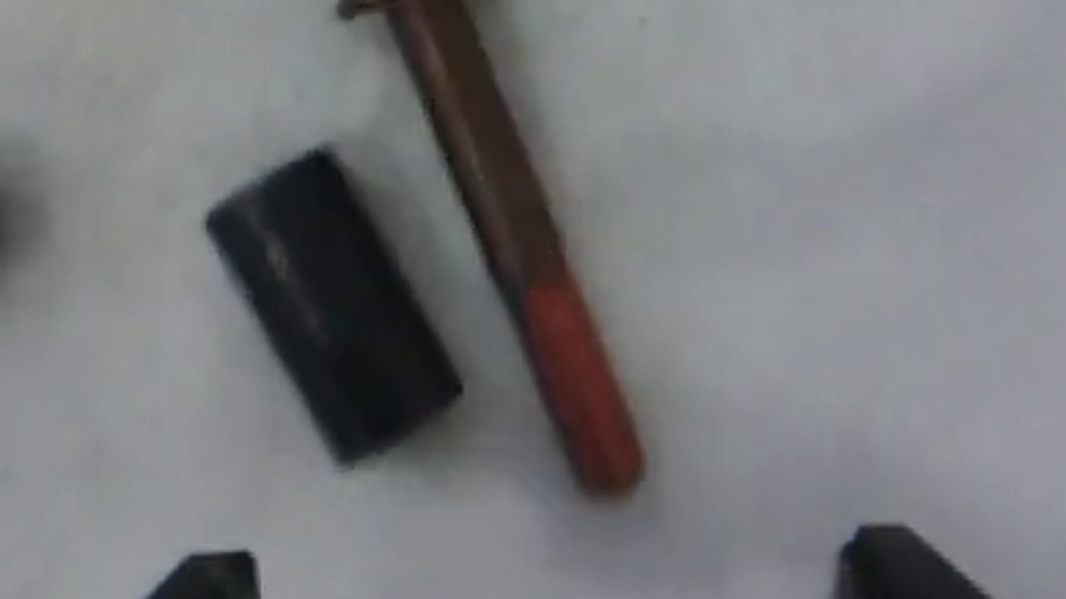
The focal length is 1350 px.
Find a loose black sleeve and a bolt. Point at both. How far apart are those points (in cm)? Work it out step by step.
Loose black sleeve: pixel (333, 306), depth ≈ 15.3 cm
Bolt: pixel (490, 185), depth ≈ 16.1 cm
Offset across the image ≈ 2.2 cm
Depth offset = 16.1 - 15.3 = 0.8 cm
Straight-line distance = √(offset across the image² + depth offset²) = √(2.2² + 0.8²) = 2.3 cm
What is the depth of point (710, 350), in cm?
17.4
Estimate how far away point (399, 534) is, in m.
0.175
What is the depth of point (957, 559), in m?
0.176
